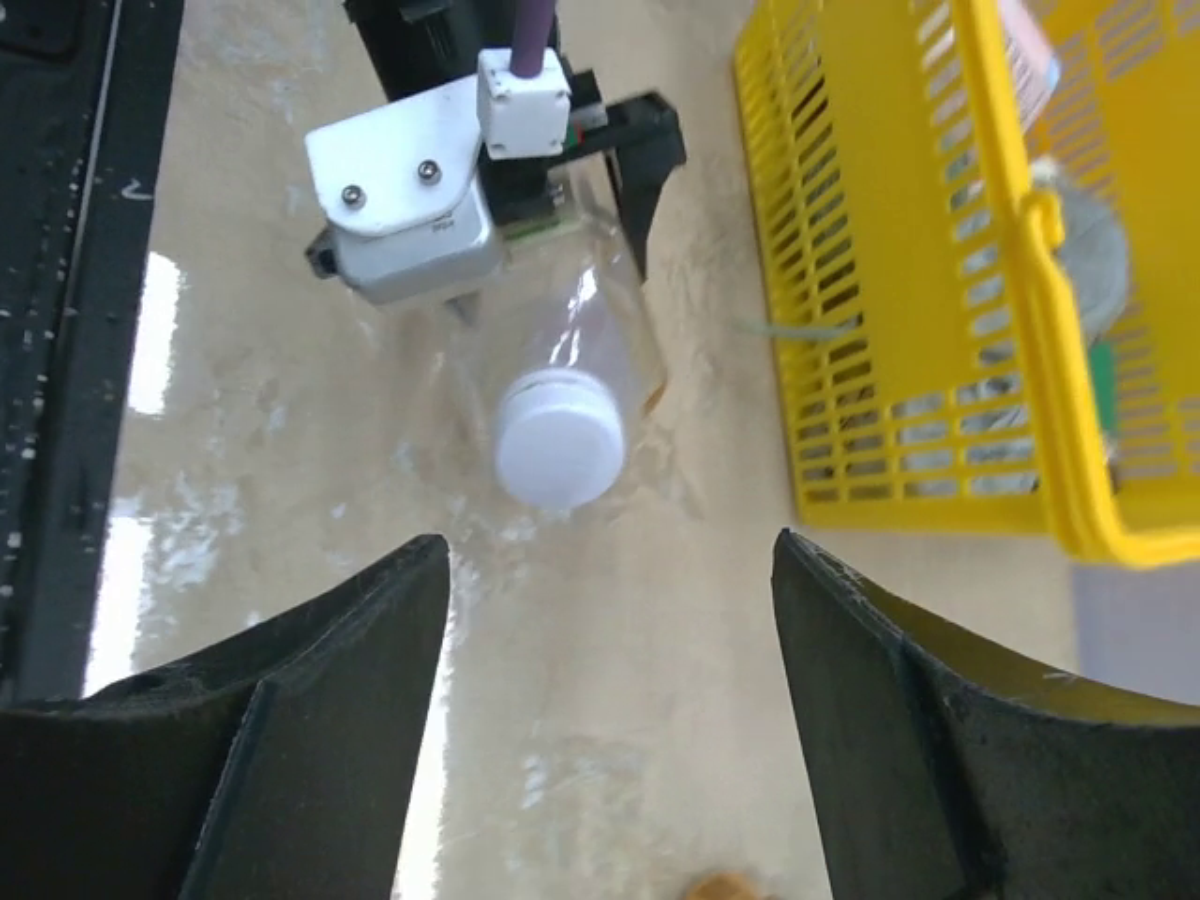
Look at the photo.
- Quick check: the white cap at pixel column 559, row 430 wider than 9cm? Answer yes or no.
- no
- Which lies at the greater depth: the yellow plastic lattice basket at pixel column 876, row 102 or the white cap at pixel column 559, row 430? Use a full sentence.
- In this photo, of the yellow plastic lattice basket at pixel column 876, row 102 and the white cap at pixel column 559, row 430, the more distant one is the yellow plastic lattice basket.
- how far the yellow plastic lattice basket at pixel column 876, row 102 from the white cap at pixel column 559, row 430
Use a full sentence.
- Taking depth into account, the yellow plastic lattice basket at pixel column 876, row 102 and the white cap at pixel column 559, row 430 are 0.325m apart.
